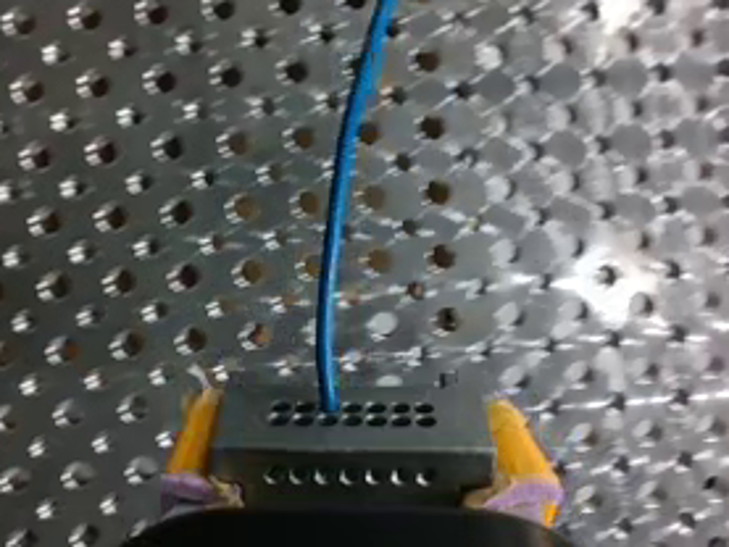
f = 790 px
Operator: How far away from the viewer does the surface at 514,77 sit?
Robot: The surface at 514,77 sits about 24.4 cm away.
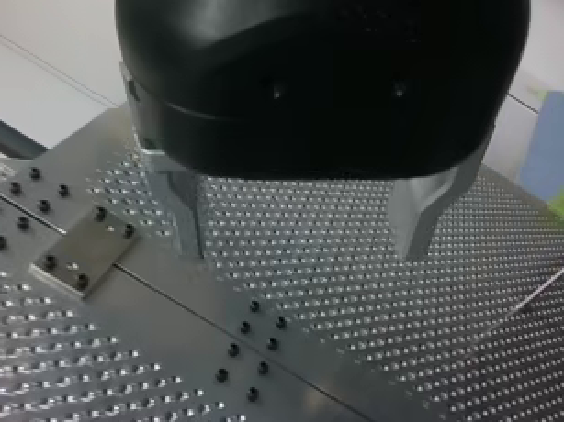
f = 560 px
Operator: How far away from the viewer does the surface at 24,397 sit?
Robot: The surface at 24,397 sits about 36.8 cm away.
